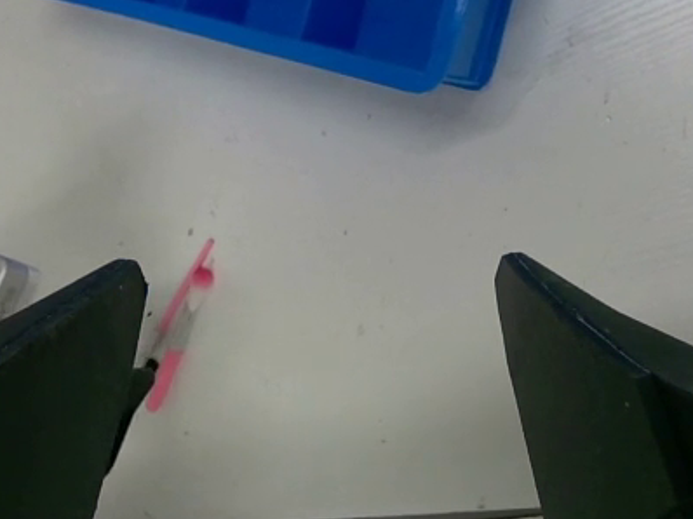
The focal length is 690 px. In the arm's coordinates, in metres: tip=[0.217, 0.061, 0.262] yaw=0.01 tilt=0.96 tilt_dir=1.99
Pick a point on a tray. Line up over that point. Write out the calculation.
Tray: at (218, 32)
Spot straight below the gripper: (565, 203)
Error right in the image ~ -0.153 m
Error up in the image ~ 0.091 m
Image right, in the arm's axes = (cos(yaw), sin(yaw)) = (cos(0.01), sin(0.01)) = (1.000, 0.010)
Image up, in the arm's axes = (-sin(yaw), cos(yaw)) = (-0.010, 1.000)
Move = error right * image right + error up * image up = -0.153 * (1.000, 0.010) + 0.091 * (-0.010, 1.000) = (-0.154, 0.089) m
Target = tip + move = (0.217, 0.061) + (-0.154, 0.089) = (0.063, 0.150) m
Length of the move = sqrt((-0.154)**2 + 0.089**2) = 0.178 m
Lined up to begin with (within 0.02 m)? 0.178 >= 0.02, so no
